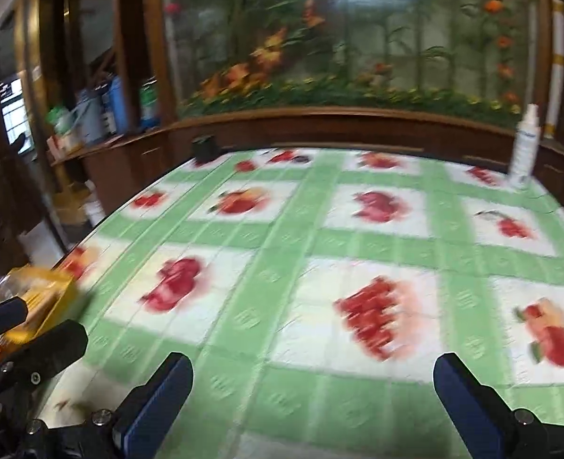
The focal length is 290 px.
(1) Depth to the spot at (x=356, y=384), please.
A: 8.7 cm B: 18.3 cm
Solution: B
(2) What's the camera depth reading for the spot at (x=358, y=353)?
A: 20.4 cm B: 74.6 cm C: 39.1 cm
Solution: A
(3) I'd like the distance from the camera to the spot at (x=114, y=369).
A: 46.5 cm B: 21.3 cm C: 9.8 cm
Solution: B
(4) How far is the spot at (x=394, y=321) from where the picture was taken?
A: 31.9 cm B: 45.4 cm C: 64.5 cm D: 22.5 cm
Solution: D
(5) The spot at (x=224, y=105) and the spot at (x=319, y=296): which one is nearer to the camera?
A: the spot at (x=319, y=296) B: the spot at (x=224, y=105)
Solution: A
